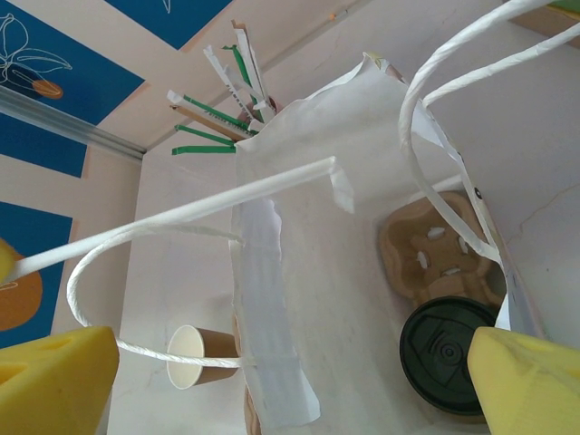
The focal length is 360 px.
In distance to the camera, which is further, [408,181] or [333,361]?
[408,181]

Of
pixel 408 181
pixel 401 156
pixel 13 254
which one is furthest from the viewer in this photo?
pixel 408 181

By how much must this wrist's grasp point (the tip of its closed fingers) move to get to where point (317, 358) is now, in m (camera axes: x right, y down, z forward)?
(0.019, 0.066, 0.157)

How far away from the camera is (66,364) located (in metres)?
0.07

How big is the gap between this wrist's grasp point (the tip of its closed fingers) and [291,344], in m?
0.15

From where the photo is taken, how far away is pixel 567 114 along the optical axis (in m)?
0.35

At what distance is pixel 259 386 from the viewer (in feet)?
0.64

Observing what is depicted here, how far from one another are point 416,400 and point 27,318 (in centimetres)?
78.9

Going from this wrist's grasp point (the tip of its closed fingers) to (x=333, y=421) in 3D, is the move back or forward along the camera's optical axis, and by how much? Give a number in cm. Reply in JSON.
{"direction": "forward", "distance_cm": 13.2}

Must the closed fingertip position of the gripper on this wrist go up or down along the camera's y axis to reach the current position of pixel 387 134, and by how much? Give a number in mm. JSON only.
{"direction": "up", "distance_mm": 95}

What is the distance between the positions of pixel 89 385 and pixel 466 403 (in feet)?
0.87

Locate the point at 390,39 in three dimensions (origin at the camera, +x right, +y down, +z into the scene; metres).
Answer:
(0.152, -0.267, 0.529)

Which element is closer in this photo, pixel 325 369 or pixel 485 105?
pixel 325 369

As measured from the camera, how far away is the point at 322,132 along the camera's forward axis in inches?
10.13

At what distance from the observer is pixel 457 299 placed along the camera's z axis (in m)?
0.29

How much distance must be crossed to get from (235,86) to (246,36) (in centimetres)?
9.2

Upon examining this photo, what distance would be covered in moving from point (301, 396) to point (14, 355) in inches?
6.83

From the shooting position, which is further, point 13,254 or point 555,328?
point 555,328

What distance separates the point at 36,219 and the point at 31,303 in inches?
7.34

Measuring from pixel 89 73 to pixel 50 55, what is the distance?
0.07 metres

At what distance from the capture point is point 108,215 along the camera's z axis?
933mm

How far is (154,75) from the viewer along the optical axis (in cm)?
77.7

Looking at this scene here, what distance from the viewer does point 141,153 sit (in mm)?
1036

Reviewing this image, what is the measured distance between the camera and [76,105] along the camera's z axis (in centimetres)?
85.9

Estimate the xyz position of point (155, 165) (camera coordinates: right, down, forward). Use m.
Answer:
(-0.351, -0.138, 0.939)

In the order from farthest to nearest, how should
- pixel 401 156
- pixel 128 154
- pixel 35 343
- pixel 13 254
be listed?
pixel 128 154 → pixel 401 156 → pixel 13 254 → pixel 35 343

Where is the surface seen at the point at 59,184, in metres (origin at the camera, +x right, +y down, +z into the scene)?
(-0.558, -0.081, 0.861)
